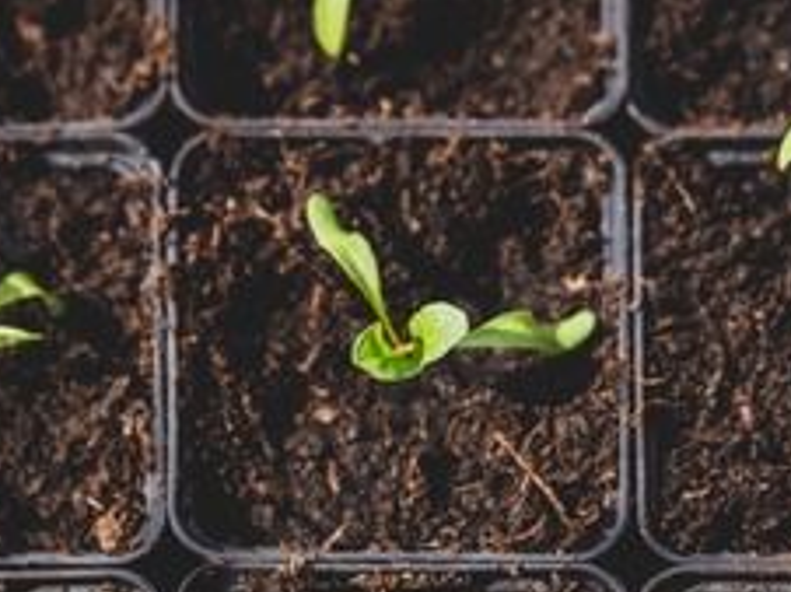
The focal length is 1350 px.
The distance between the lens and the green leaf at pixel (348, 253) is 0.264 m.
The distance from the camera to the spot at pixel (617, 394) is 0.282 m.
As far as I can tell, the spot at pixel (85, 369) is 0.286 m from the camera.
In this image, the depth of the spot at pixel (15, 71) is roughly 0.289 m.
The z-distance from the camera to the spot at pixel (57, 348) is 0.286 m.
